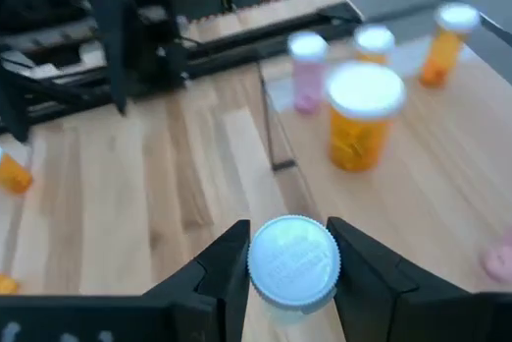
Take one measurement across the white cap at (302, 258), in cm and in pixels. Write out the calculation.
Actual size ≈ 2.5 cm
Edge pixels: (256, 291), (332, 237)
Apparent size = sqrt((332 - 256)^2 + (291 - 237)^2) = 93 px
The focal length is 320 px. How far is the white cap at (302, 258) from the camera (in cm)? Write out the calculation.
Depth = focal length * actual size / apparent size = 320 * 2.5 / 93 = 8.6 cm
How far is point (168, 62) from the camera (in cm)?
52.9
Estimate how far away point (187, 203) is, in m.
0.419
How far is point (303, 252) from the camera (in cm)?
8.6
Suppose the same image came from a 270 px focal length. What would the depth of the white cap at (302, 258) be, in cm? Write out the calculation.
Depth = focal length * actual size / apparent size = 270 * 2.5 / 93 = 7.3 cm
